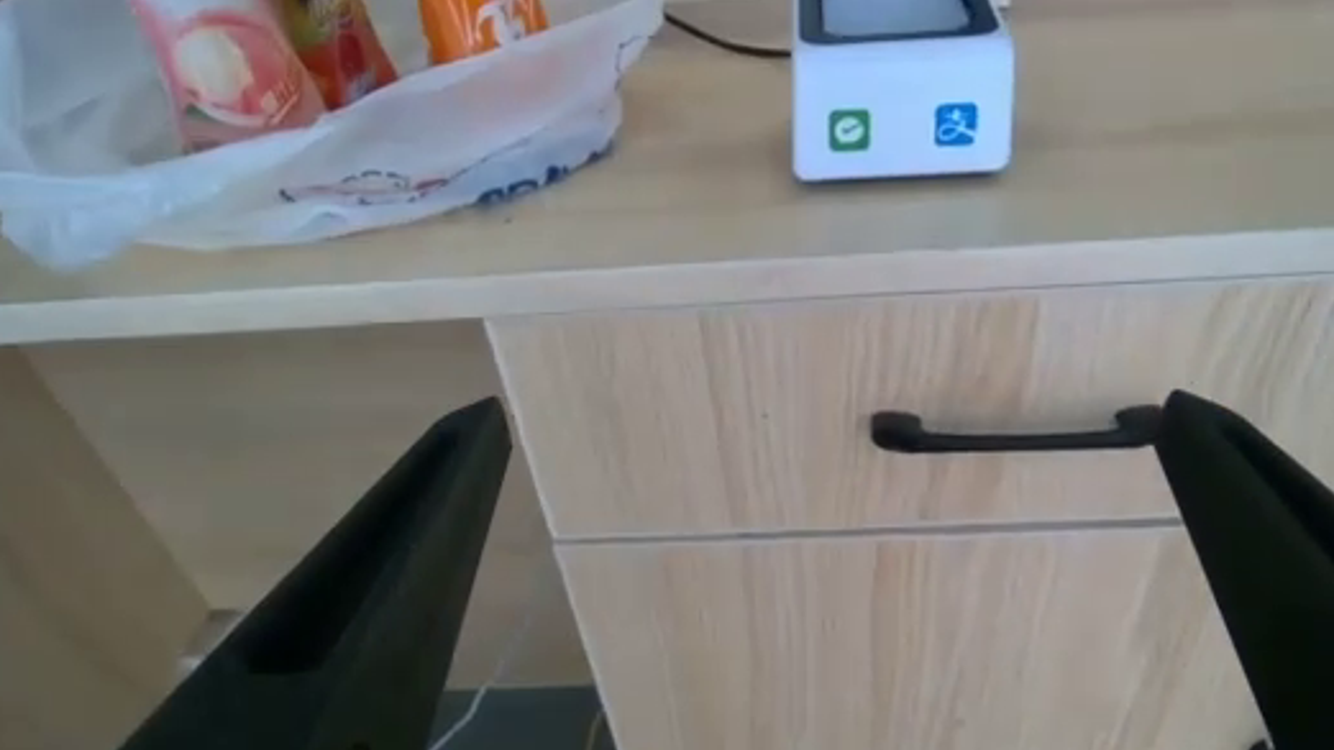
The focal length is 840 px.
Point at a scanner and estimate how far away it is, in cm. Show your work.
Position in the image: (897, 124)
Edges: (792, 89), (1015, 89)
Apparent size = 1015 - 792 = 223 px
True size ≈ 9.5 cm
Depth = focal length · true size / apparent size = 840 · 9.5 / 223 = 35.8 cm
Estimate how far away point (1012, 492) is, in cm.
42.3
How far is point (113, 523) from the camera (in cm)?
107.4
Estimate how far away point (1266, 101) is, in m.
0.44
